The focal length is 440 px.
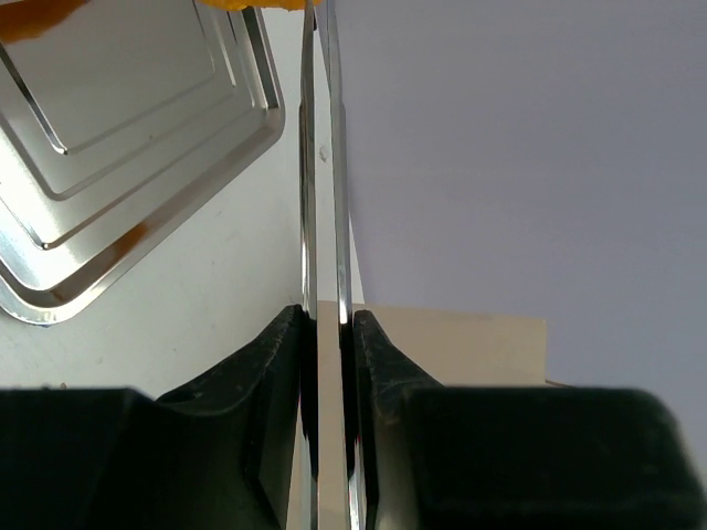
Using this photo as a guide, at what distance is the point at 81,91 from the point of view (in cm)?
28.7

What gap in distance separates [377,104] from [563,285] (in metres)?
0.397

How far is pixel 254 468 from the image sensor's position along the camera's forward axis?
0.228ft

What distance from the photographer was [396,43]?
54.9 cm

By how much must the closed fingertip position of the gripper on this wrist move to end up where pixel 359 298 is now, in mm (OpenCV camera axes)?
(32, 39, 670)

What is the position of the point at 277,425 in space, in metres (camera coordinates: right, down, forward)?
(-0.014, 0.033, 0.091)

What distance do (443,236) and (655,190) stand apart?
0.936ft

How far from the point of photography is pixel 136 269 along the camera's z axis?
34.2 centimetres

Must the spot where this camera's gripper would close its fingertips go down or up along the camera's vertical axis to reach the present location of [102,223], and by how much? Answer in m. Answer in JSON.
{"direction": "up", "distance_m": 0.049}

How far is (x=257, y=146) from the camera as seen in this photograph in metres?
0.460

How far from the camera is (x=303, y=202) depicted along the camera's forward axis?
22.33 inches

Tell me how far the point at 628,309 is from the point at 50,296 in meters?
0.728

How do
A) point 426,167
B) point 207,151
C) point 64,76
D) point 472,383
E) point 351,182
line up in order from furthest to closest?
point 351,182 → point 426,167 → point 472,383 → point 207,151 → point 64,76

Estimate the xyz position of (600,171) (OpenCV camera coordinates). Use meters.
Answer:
(0.328, -0.125, 0.553)

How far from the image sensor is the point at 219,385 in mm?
81

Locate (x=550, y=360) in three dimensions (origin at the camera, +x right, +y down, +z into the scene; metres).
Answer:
(0.369, 0.164, 0.774)

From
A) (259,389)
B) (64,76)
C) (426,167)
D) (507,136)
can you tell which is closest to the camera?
(259,389)

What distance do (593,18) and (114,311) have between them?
555mm

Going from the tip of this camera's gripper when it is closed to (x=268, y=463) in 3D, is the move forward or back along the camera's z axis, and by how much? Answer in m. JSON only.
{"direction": "back", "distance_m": 0.068}

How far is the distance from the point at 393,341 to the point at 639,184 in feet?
1.222

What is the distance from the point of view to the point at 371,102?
607 mm

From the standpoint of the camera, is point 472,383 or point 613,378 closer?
point 472,383

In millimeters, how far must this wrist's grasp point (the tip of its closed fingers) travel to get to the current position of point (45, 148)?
237

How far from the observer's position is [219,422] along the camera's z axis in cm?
5.2

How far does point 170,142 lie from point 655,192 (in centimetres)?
56.8

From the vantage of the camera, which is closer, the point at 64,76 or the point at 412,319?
the point at 64,76
